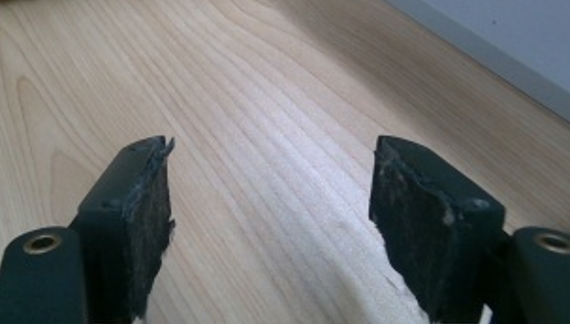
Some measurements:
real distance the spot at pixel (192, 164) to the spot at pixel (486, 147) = 0.116m
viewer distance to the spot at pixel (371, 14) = 0.205m
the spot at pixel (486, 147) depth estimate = 0.167m
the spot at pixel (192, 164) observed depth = 0.171m
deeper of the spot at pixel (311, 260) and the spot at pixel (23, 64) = the spot at pixel (23, 64)
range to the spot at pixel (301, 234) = 0.155m
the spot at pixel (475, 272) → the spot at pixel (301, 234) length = 0.082m
